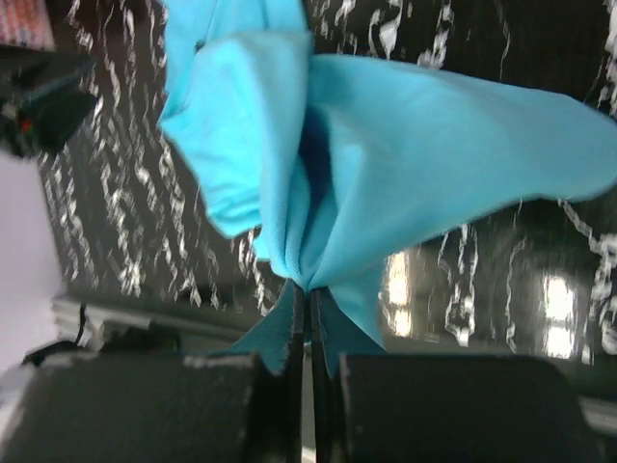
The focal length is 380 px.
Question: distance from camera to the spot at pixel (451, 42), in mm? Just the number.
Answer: 276

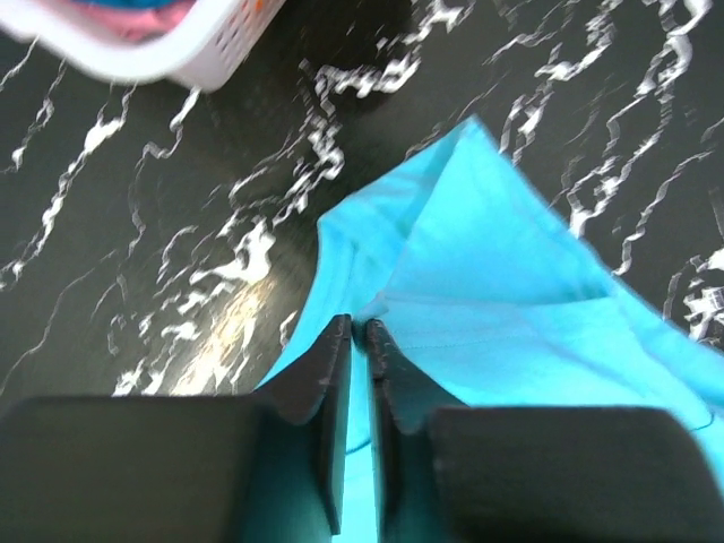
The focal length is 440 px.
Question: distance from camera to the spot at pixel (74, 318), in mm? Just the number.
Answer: 273

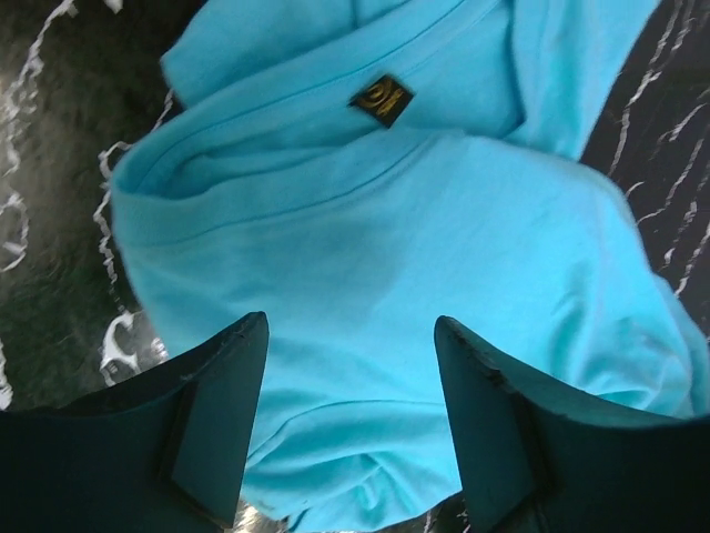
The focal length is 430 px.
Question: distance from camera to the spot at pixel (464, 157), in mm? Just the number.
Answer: 162

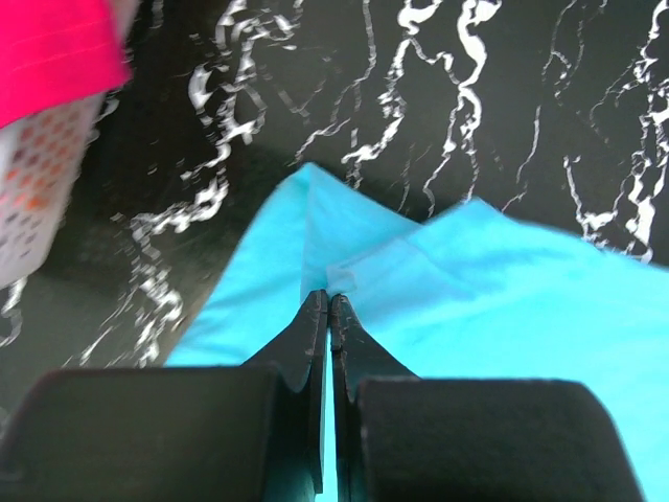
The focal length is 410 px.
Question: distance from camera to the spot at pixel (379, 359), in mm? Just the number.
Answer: 87

